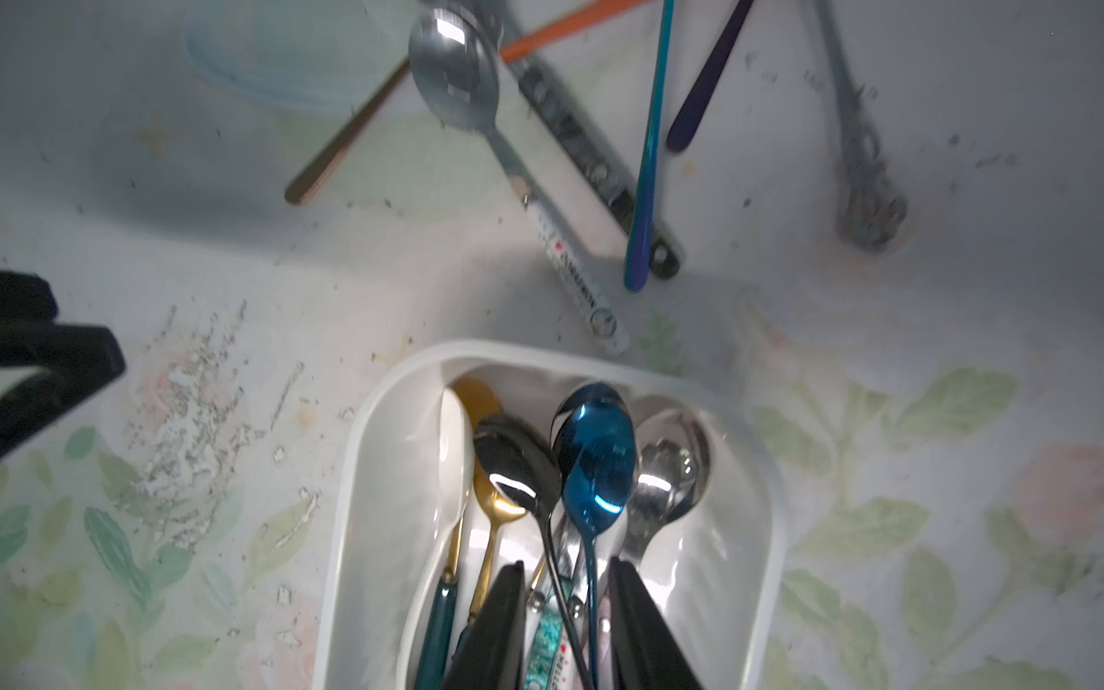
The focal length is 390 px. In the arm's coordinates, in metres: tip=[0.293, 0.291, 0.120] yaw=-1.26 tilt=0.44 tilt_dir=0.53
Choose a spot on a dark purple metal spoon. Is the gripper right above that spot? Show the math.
Dark purple metal spoon: at (684, 127)
Spot straight below the gripper: (571, 472)
Offset right in the image ≈ 0.052 m
Offset up in the image ≈ 0.150 m
Image right, in the arm's axes = (cos(yaw), sin(yaw)) = (cos(-1.26), sin(-1.26)) = (0.306, -0.952)
Image up, in the arm's axes = (-sin(yaw), cos(yaw)) = (0.952, 0.306)
Move = offset right * image right + offset up * image up = 0.052 * (0.306, -0.952) + 0.150 * (0.952, 0.306) = (0.159, -0.004) m
New position = tip + move = (0.293, 0.291) + (0.159, -0.004) = (0.452, 0.287) m
Length of the move = sqrt(0.159^2 + (-0.004)^2) = 0.159 m
Lined up (within 0.02 m)? 0.159 >= 0.02, so no
